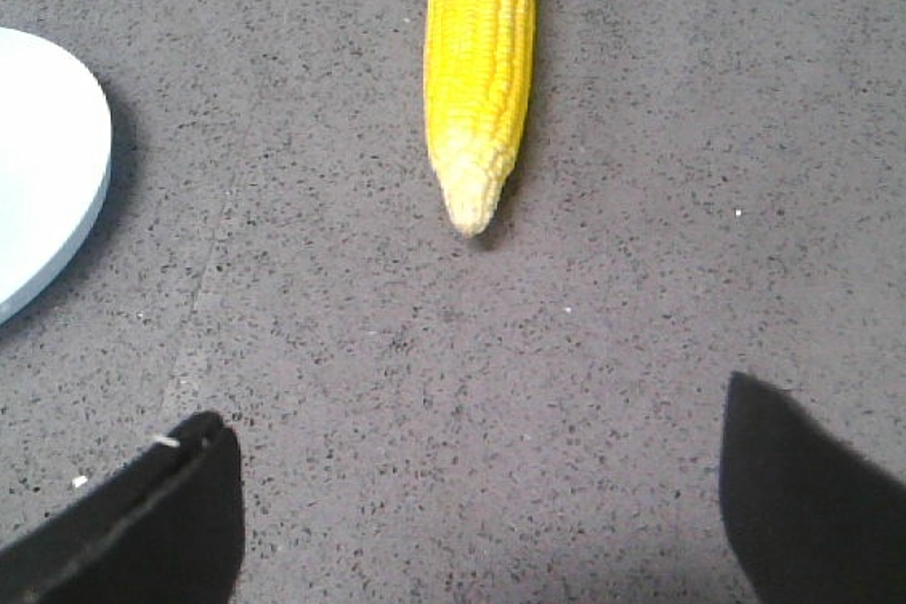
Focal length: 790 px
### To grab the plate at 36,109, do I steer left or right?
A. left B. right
A

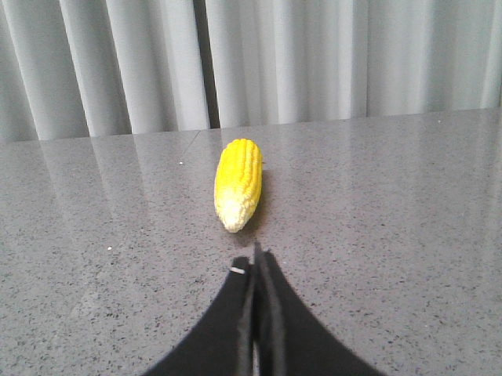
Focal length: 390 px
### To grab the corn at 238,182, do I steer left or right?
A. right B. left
B

